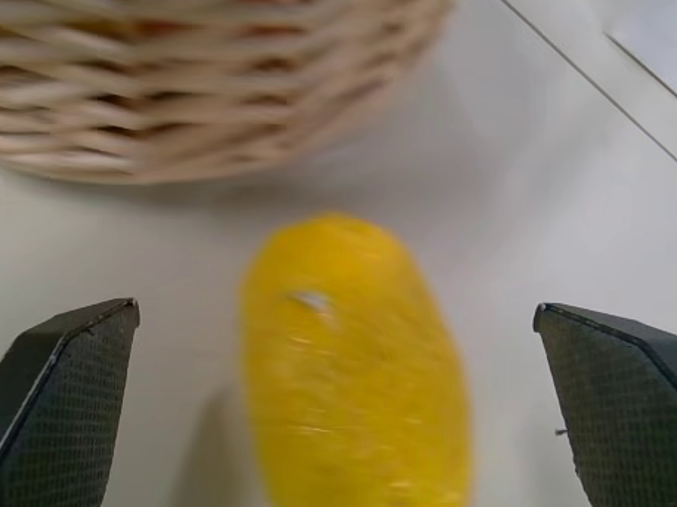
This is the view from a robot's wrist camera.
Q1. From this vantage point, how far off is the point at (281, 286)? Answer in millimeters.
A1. 111

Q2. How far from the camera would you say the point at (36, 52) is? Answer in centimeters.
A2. 10.0

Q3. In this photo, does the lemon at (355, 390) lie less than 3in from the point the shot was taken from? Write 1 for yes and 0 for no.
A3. 0

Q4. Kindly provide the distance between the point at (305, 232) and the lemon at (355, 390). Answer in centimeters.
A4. 3.4

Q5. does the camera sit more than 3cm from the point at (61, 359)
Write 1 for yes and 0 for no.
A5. 1

